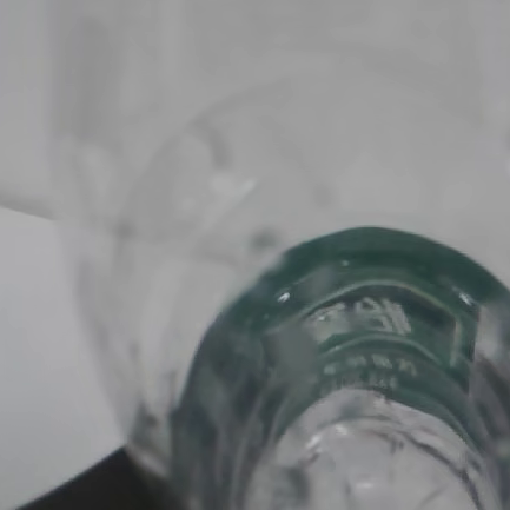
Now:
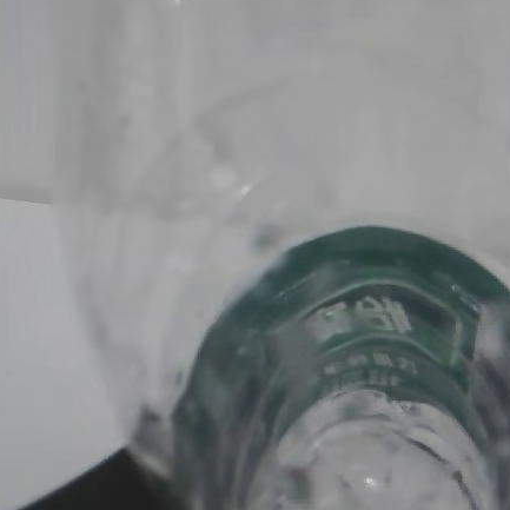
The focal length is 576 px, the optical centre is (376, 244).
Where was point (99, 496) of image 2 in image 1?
on the gripper
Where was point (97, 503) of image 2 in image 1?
on the gripper
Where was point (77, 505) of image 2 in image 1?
on the gripper
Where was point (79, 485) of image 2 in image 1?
on the gripper
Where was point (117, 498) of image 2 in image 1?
on the gripper
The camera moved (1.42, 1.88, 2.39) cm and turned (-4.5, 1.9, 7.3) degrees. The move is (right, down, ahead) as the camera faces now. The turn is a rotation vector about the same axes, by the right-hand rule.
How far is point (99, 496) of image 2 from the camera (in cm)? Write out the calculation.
Same point in image 1: it moves with the camera, so can't triangulate
Depth ~ 6.9 cm
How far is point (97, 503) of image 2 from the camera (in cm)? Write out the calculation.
Same point in image 1: it moves with the camera, so can't triangulate
Depth ~ 6.7 cm
